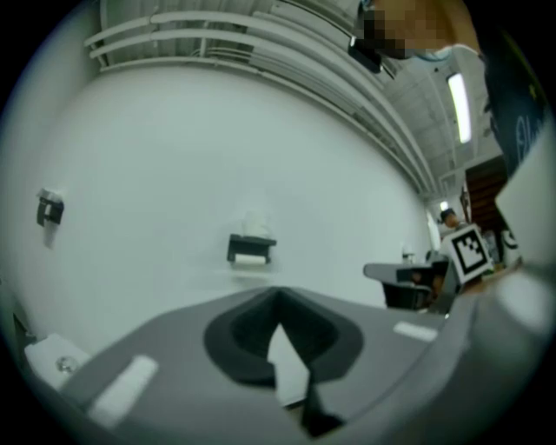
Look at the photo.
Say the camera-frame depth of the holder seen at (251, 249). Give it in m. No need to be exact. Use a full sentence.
The estimated depth of the holder seen at (251, 249) from the camera is 0.52 m.
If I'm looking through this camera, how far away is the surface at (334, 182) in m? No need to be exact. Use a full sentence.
The estimated depth of the surface at (334, 182) from the camera is 0.84 m.
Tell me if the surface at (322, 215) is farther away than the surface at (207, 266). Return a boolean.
true
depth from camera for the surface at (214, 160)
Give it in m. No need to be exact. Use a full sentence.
From the viewpoint of this photo, the surface at (214, 160) is 0.54 m away.
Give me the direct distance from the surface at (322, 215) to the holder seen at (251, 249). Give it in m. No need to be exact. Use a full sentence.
The vector from the surface at (322, 215) to the holder seen at (251, 249) has a length of 0.44 m.
